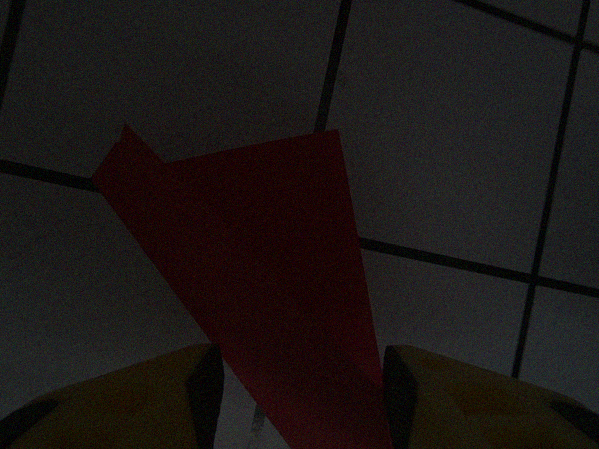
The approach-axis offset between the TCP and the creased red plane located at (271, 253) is 3.9 centimeters.
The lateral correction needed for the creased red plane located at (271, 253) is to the left.
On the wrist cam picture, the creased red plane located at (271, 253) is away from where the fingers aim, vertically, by 0.9 centimeters up.
